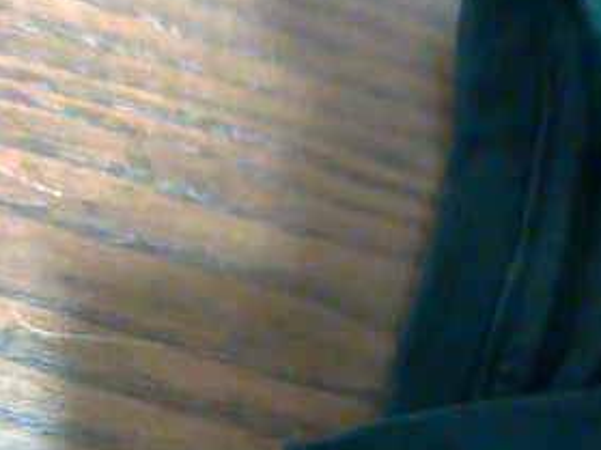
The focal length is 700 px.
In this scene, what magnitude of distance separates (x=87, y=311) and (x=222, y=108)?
3.8 centimetres

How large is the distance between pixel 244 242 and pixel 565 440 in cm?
5.8

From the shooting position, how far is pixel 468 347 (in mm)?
106

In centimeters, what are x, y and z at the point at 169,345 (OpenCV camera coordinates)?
(-2.0, 1.9, 10.9)

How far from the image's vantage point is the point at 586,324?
0.104 metres

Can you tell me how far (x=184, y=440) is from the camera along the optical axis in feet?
0.349

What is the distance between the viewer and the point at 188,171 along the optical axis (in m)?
0.115

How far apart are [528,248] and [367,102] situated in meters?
0.036

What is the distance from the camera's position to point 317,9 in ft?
0.397

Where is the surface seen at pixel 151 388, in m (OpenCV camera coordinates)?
(-0.022, 0.025, 0.108)

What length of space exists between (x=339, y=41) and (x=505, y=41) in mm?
28

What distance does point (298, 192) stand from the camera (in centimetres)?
11.5

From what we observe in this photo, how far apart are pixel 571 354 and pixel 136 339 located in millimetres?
67

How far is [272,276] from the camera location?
112 mm

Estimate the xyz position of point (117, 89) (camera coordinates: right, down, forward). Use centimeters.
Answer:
(-2.9, -2.1, 11.7)

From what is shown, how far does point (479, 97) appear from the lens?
113 mm

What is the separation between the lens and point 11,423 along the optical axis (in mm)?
106

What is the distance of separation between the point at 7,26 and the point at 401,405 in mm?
86
